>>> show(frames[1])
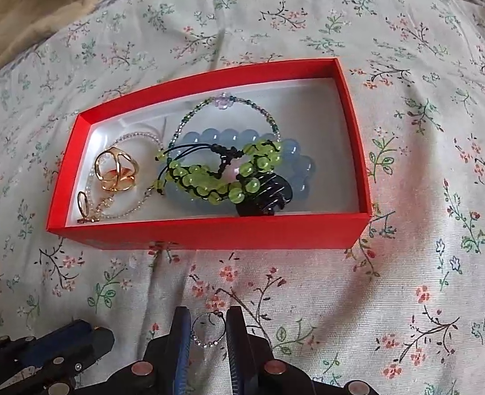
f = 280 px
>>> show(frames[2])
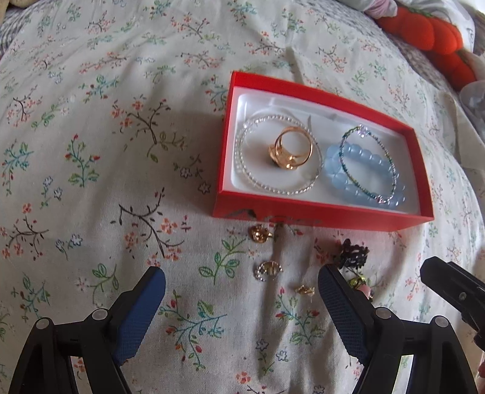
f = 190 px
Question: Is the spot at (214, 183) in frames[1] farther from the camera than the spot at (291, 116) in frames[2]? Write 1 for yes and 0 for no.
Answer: 0

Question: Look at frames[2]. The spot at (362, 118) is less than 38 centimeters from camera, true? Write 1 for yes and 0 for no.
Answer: 1

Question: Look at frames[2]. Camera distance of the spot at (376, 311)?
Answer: 6.9 centimeters

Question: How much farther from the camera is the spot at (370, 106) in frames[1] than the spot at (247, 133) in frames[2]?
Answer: 4.0 centimeters

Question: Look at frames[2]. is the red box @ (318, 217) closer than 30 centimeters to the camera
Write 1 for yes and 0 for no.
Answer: 1

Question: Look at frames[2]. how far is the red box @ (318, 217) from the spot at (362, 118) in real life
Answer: 10.0 centimeters

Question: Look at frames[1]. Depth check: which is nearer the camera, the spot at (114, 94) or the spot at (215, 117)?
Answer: the spot at (215, 117)

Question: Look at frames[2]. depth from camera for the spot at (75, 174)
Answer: 14.0 centimeters

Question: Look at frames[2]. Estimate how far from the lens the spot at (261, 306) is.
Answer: 15.0 centimeters

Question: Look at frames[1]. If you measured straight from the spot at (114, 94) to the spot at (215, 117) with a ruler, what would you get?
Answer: 19.4 centimeters

